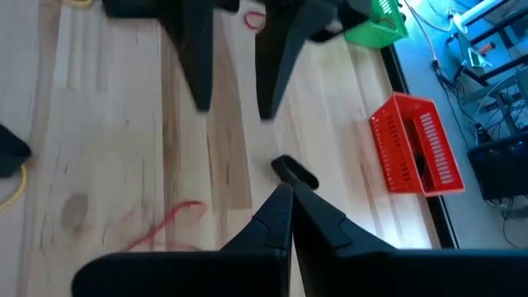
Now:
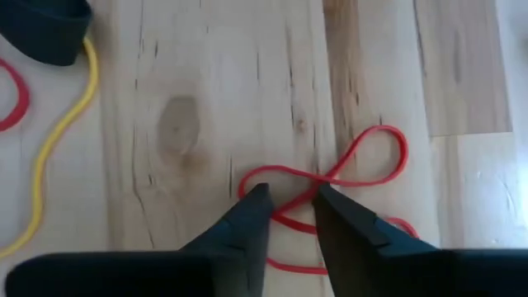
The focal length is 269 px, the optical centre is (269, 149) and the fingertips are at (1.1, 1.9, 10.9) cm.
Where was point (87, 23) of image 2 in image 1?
[26, 159]
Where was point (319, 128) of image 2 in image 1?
[156, 207]
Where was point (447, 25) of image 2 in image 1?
[223, 159]
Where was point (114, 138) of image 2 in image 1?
[32, 216]
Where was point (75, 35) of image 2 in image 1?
[15, 163]
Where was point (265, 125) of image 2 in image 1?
[126, 207]
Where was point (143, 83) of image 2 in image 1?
[55, 187]
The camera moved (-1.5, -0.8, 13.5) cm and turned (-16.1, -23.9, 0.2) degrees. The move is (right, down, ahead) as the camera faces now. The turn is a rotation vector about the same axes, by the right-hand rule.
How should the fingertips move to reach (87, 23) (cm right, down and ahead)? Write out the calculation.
Same point in image 1: (26, 159)
Lens distortion: small
Corrected for the turn = (26, 159) rotated by (16.1, 23.9, -0.2) degrees = (177, 88)
Disparity in x = 177 - 87 = 90 px
Pixels from centre = 177 - 269 = -92 px
Depth = (focal length * move right - pixels from centre * move ahead) / disparity = (269 * (-1.5) - (-92) * 13.5) / 90 = (-403.5 - (-1242)) / 90 = 838.5 / 90 = 9.3 cm
Right of the camera = (x - centre x) * depth / focal length = (87 - 269) * 9.3 / 269 = -6.3 cm
Down from the camera = (y - centre y) * depth / focal length = (23 - 149) * 9.3 / 269 = -4.4 cm
From the fingertips = (right, down, depth) - fingertips = (-6.3, -4.4, 9.3) - (1.1, 1.9, 10.9) = (-7.4, -6.3, -1.6) cm
Would closing now pinch that exact spot? no
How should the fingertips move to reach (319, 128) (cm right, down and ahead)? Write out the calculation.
Same point in image 1: (156, 207)
Lens distortion: small
Corrected for the turn = (156, 207) rotated by (16.1, 23.9, -0.2) degrees = (276, 128)
Disparity in x = 276 - 319 = -43 px
Pixels from centre = 276 - 269 = 7 px
Depth = (focal length * move right - pixels from centre * move ahead) / disparity = (269 * (-1.5) - 7 * 13.5) / (-43) = (-403.5 - 94.5) / (-43) = -498 / (-43) = 11.6 cm
Right of the camera = (x - centre x) * depth / focal length = (319 - 269) * 11.6 / 269 = 2.2 cm
Down from the camera = (y - centre y) * depth / focal length = (128 - 149) * 11.6 / 269 = -0.9 cm
From the fingertips = (right, down, depth) - fingertips = (2.2, -0.9, 11.6) - (1.1, 1.9, 10.9) = (1.1, -2.8, 0.7) cm
Would closing now pinch that exact spot? no
